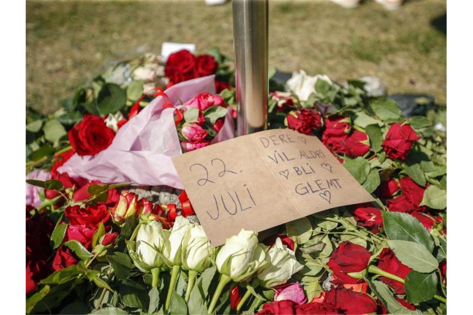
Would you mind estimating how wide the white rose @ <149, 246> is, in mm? 42 mm
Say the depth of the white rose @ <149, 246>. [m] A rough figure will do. 0.58 m
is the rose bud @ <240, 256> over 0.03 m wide yes
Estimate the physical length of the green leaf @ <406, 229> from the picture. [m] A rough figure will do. 0.06 m
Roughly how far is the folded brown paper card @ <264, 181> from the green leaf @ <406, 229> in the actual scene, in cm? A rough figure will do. 16 cm
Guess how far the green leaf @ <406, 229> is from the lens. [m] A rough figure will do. 0.64 m
